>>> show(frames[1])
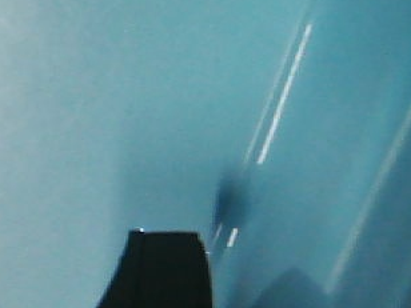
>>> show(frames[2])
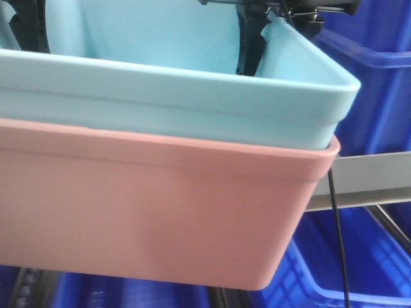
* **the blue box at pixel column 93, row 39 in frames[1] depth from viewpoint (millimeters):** 127
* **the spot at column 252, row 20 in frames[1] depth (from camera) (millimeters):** 127
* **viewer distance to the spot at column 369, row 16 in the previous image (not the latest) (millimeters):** 105
